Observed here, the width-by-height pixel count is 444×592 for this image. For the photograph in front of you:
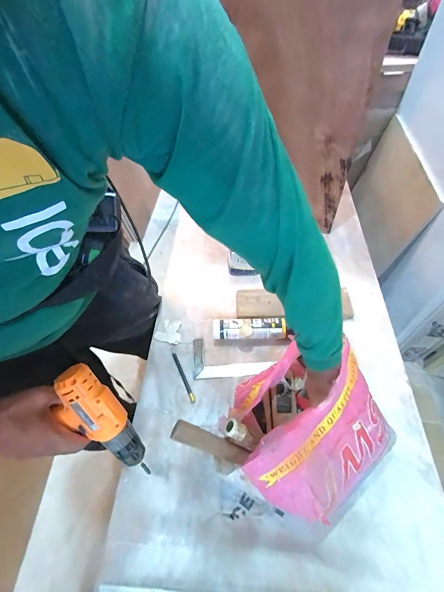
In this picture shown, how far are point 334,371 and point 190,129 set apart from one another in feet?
1.425

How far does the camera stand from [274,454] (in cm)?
42.0

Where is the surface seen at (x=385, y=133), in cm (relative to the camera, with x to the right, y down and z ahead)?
(75.4, -74.6, 132.6)

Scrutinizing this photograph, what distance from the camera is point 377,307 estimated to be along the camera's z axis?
2.476ft

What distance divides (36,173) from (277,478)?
18.17 inches

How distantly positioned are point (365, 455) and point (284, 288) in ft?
1.058

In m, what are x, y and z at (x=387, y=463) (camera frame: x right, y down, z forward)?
(0.315, 0.318, 0.554)

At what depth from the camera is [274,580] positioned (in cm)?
46.9

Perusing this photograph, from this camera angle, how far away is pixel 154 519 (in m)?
0.532

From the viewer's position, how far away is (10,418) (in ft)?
1.297

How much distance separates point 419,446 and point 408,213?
0.831m

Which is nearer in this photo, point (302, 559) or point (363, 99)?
point (302, 559)

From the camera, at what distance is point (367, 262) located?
837 mm

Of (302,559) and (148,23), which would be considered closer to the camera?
(148,23)

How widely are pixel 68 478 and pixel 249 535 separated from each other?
34.12 inches

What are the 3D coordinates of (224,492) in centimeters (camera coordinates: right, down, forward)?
(0.4, 35.9, 53.8)

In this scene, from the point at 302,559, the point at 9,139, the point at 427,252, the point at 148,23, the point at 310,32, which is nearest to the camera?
the point at 148,23

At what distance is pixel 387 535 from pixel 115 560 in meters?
0.460

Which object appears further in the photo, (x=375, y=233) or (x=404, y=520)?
(x=375, y=233)

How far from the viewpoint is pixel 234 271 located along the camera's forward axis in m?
0.843

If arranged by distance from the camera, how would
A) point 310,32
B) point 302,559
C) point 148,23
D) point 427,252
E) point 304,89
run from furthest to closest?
point 427,252, point 304,89, point 310,32, point 302,559, point 148,23

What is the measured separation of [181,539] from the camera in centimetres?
50.8

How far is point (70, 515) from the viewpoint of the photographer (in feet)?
3.283
